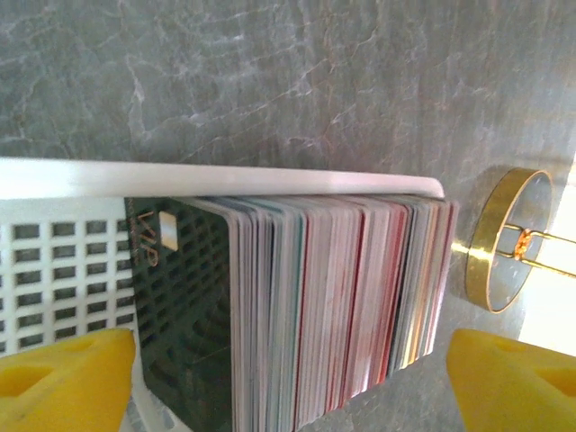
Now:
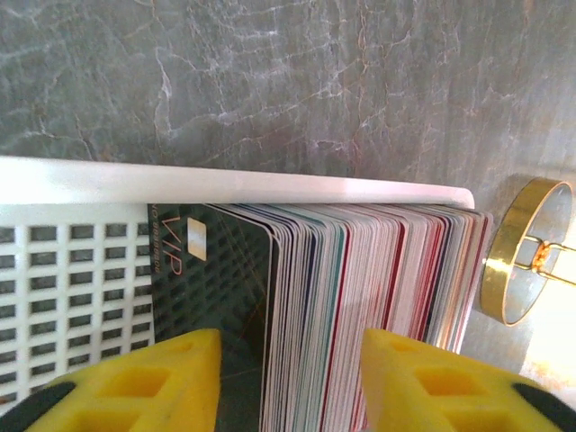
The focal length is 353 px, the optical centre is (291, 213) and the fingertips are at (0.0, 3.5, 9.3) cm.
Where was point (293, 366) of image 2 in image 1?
[262, 344]
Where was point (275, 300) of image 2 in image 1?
[240, 285]
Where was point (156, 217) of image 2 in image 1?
[132, 213]
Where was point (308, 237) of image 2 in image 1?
[267, 224]
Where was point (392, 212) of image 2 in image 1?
[356, 201]
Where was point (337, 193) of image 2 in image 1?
[302, 185]
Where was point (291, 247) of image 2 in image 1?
[251, 235]
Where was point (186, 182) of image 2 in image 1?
[153, 177]
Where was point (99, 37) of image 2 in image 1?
[72, 47]
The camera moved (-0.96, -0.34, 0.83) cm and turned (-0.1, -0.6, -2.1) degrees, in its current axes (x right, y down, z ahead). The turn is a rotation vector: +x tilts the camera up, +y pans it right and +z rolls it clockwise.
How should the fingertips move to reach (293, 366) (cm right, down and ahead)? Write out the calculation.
Match in image 1: (262, 344)
Lens distortion: small
Without the rotation = (262, 344) rotated by (0.1, 0.6, 2.1) degrees = (261, 342)
Parallax in x = 261 - 293 = -32 px
Pixels from centre = 261 - 291 = -30 px
Depth = (focal length * move right - pixels from centre * move ahead) / parallax = (353 * (-0.96) - (-30) * 0.83) / (-32) = (-338.88 - (-24.9)) / (-32) = -313.98 / (-32) = 9.8 cm
Right of the camera = (x - centre x) * depth / focal length = (293 - 291) * 9.8 / 353 = 0.1 cm
Down from the camera = (y - centre y) * depth / focal length = (366 - 213) * 9.8 / 353 = 4.2 cm
From the fingertips = (right, down, depth) - fingertips = (0.1, 4.2, 9.8) - (0.0, 3.5, 9.3) = (0.1, 0.7, 0.5) cm
Between the fingers? yes
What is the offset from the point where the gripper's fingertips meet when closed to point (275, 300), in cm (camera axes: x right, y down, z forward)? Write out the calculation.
Match in image 1: (240, 285)
Lens distortion: small
Without the rotation = (240, 285) rotated by (0.1, 0.6, 2.1) degrees = (241, 282)
Parallax in x = 241 - 275 = -34 px
Pixels from centre = 241 - 291 = -50 px
Depth = (focal length * move right - pixels from centre * move ahead) / parallax = (353 * (-0.96) - (-50) * 0.83) / (-34) = (-338.88 - (-41.5)) / (-34) = -297.38 / (-34) = 8.7 cm
Right of the camera = (x - centre x) * depth / focal length = (275 - 291) * 8.7 / 353 = -0.4 cm
Down from the camera = (y - centre y) * depth / focal length = (300 - 213) * 8.7 / 353 = 2.1 cm
From the fingertips = (right, down, depth) - fingertips = (-0.4, 2.1, 8.7) - (0.0, 3.5, 9.3) = (-0.4, -1.4, -0.6) cm
Between the fingers? maybe
